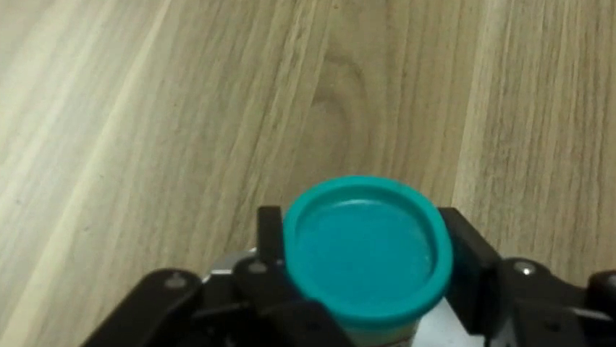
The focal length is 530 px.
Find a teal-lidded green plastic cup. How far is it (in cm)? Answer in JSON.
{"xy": [364, 230], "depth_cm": 15.5}
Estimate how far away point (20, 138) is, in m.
0.209
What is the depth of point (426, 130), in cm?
25.6
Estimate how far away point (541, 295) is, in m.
0.113
